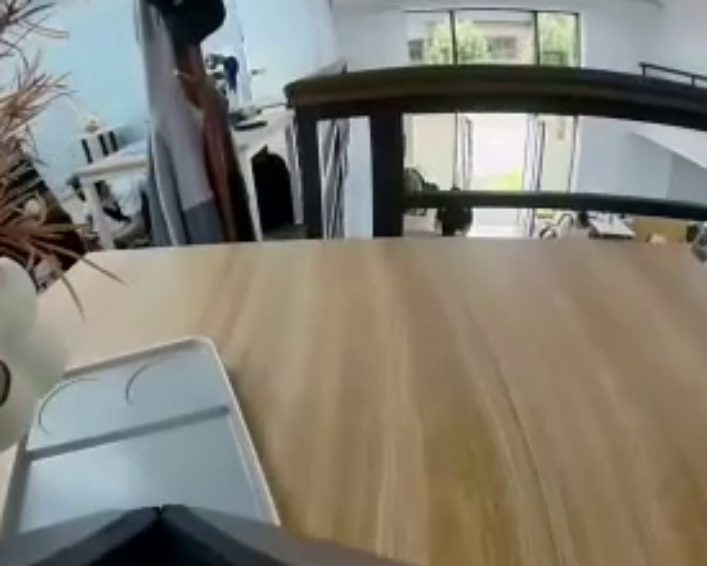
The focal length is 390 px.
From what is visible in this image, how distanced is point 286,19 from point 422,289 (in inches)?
195.31

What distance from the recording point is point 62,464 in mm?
258

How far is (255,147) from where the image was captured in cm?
166.6

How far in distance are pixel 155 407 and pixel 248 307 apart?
21.1 cm

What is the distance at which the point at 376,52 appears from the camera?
577.4 cm

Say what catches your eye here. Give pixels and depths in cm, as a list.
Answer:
- flat grey tray (134,423): 31.2 cm

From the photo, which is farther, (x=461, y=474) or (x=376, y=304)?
(x=376, y=304)

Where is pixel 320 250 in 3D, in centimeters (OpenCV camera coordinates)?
(-5.3, -5.4, 66.8)

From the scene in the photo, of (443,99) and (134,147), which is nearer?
(443,99)

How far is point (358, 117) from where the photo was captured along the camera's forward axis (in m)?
0.73

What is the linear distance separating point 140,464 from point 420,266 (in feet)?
1.57

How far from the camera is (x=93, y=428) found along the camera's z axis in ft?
0.97

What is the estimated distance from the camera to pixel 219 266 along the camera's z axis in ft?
2.05

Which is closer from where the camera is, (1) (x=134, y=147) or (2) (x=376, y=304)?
(2) (x=376, y=304)

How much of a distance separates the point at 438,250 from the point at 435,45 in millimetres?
6410

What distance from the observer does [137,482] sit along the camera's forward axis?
0.26m

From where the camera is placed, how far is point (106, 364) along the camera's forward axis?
0.38m

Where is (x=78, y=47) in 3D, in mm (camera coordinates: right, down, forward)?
(-3113, -3173, 3731)
